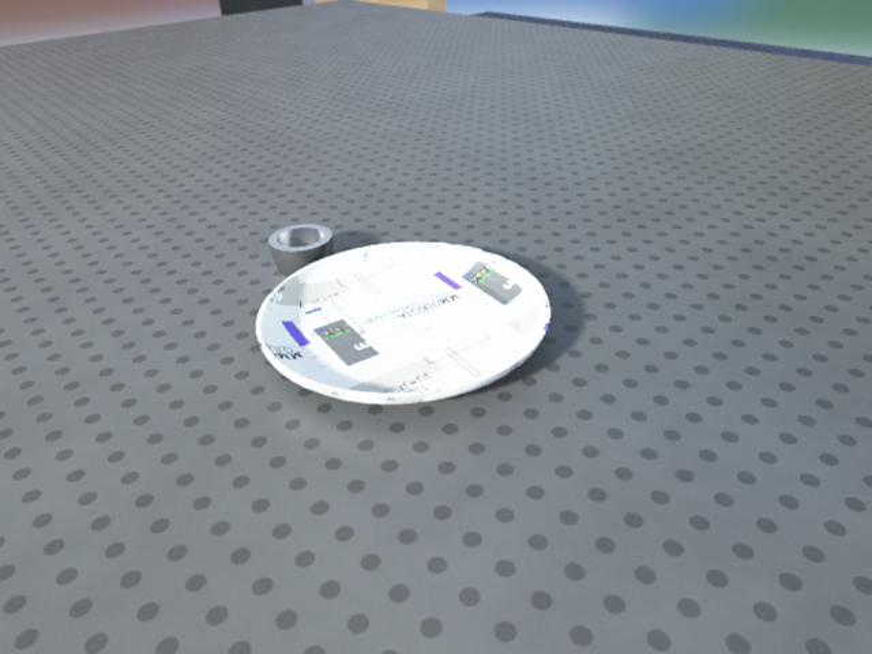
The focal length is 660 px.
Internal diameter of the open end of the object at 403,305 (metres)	0.134
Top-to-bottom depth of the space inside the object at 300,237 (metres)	0.014
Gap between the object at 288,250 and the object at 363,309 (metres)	0.010
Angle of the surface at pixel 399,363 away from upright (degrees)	90
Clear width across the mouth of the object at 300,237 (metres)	0.026
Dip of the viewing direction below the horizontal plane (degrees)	33
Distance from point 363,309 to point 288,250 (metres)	0.062
